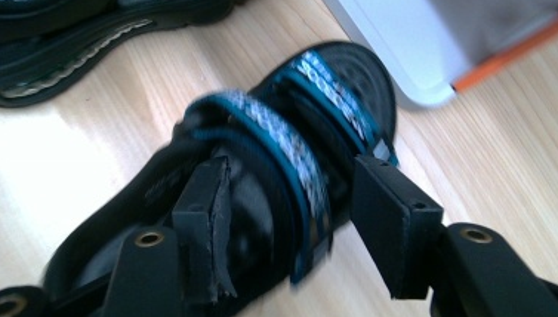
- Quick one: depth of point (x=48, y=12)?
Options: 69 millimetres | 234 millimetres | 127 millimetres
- 127 millimetres
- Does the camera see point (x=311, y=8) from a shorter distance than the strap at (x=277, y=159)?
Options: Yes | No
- No
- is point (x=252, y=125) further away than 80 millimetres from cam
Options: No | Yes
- Yes
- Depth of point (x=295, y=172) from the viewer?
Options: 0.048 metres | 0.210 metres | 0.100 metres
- 0.100 metres
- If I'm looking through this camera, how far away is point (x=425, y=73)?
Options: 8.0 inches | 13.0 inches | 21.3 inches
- 8.0 inches
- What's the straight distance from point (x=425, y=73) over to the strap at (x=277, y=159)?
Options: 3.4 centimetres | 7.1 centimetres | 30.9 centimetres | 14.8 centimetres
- 14.8 centimetres
